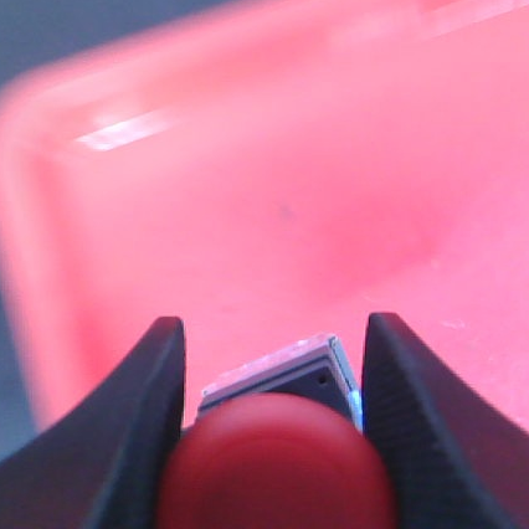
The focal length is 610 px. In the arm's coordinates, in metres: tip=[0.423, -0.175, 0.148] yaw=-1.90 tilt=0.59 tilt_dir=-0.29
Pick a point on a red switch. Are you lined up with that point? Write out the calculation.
Red switch: at (281, 471)
Spot straight below the gripper: (280, 354)
Gap right in the picture ~ 0.000 m
Gap up in the picture ~ -0.014 m
Picture right, in the arm's axes = (cos(yaw), sin(yaw)) = (cos(-1.90), sin(-1.90)) = (-0.323, -0.946)
Picture up, in the arm's axes = (-sin(yaw), cos(yaw)) = (0.946, -0.323)
Move = gap right * picture right + gap up * picture up = 0.000 * (-0.323, -0.946) + (-0.014) * (0.946, -0.323) = (-0.013, 0.005) m
Target = tip + move = (0.423, -0.175) + (-0.013, 0.005) = (0.410, -0.170) m
Distance to move = sqrt((-0.013)**2 + 0.005**2) = 0.014 m
Lined up (within 0.02 m)? 0.014 < 0.02, so yes
